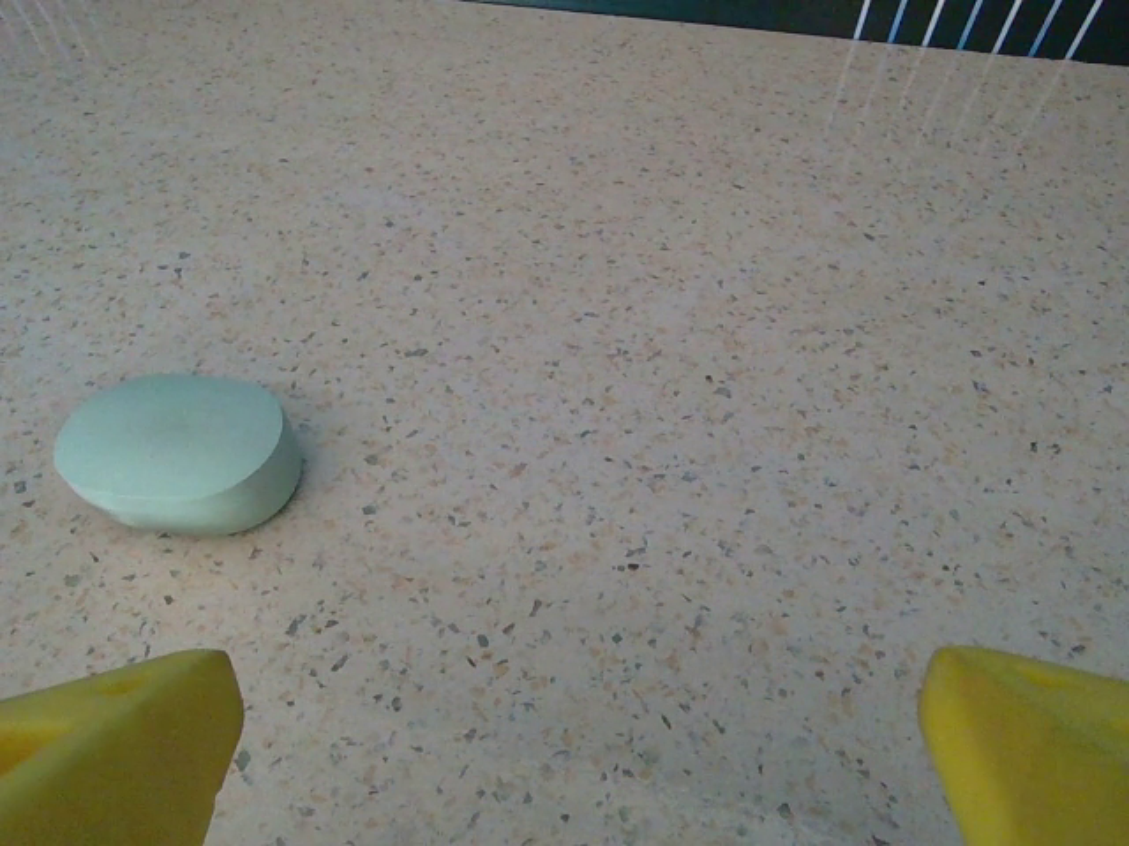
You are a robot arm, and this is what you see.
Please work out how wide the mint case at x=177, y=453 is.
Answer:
4.3 cm
